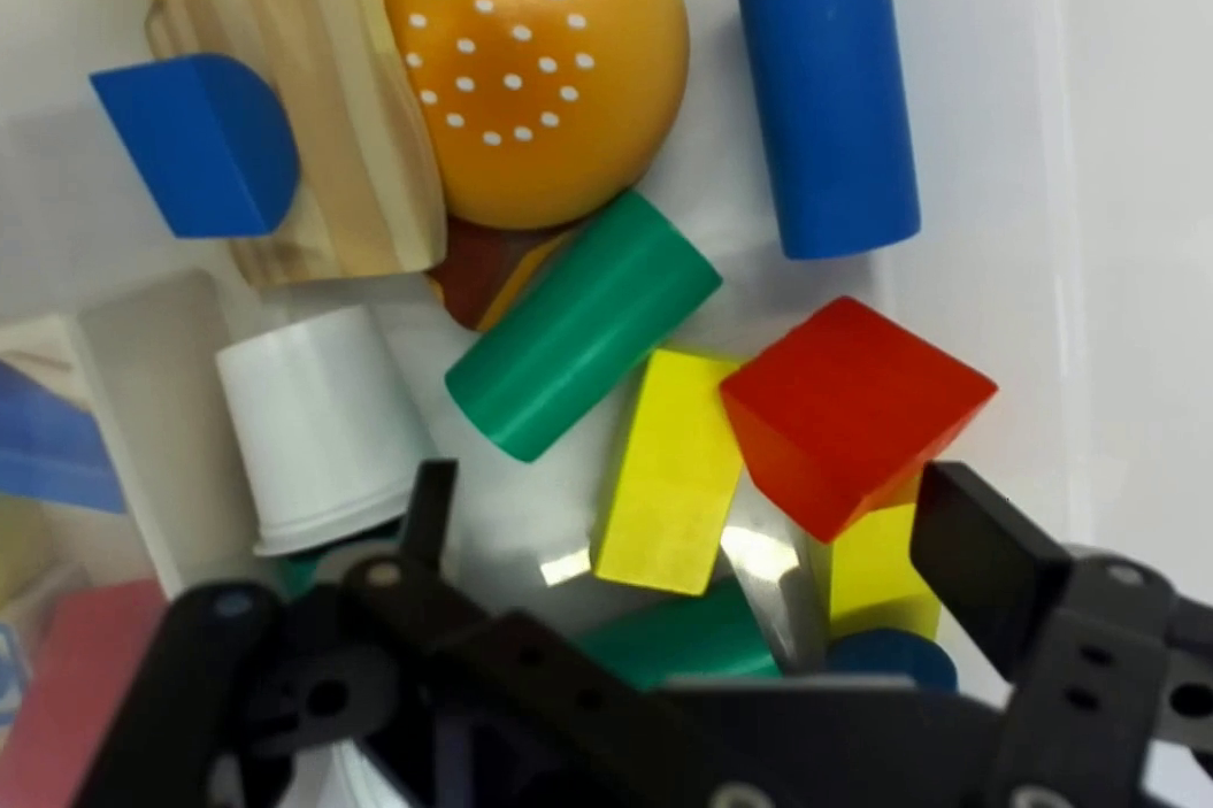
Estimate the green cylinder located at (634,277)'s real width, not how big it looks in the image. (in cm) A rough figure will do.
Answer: 3 cm
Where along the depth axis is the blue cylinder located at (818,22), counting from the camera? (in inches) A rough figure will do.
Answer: 7 in
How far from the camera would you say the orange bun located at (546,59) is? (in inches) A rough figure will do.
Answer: 6 in
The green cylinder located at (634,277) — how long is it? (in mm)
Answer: 59 mm
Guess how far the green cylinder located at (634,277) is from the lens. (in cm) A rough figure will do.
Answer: 18 cm
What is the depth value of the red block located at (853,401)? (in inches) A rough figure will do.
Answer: 7 in
